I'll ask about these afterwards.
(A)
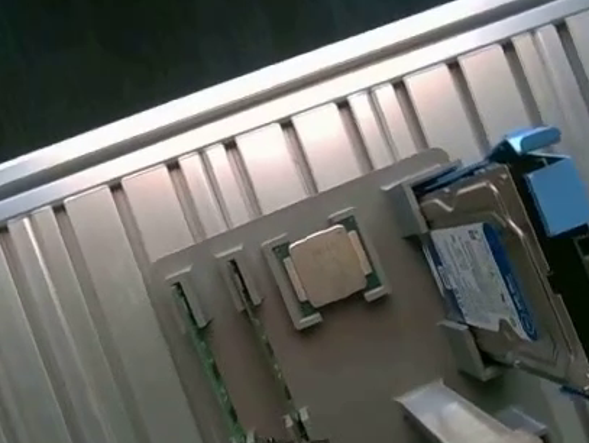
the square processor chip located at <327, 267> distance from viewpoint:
35 centimetres
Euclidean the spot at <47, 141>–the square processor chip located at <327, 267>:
102 centimetres
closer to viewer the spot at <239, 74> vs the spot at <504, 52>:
the spot at <504, 52>
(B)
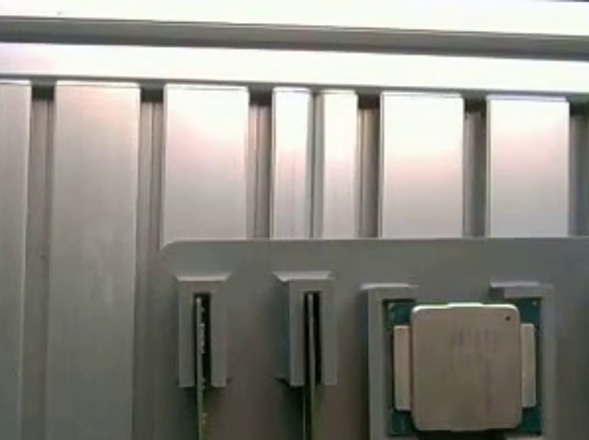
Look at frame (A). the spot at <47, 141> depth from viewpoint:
119 centimetres
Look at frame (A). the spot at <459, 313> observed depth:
35 centimetres
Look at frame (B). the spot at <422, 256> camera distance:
28 centimetres
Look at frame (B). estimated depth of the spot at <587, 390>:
29 centimetres
